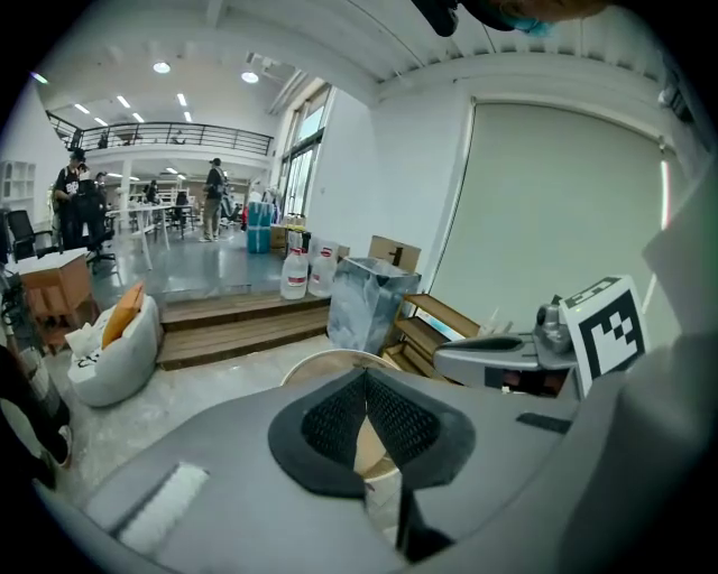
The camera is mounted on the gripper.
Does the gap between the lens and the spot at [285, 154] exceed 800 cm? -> No
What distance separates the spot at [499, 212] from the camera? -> 106 cm
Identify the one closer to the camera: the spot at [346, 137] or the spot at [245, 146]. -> The spot at [346, 137]
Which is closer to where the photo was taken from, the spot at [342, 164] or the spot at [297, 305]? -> The spot at [297, 305]
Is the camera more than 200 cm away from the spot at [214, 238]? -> Yes
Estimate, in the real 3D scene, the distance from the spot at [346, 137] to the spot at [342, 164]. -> 43 cm
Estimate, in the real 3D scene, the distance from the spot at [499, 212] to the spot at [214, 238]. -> 472 cm
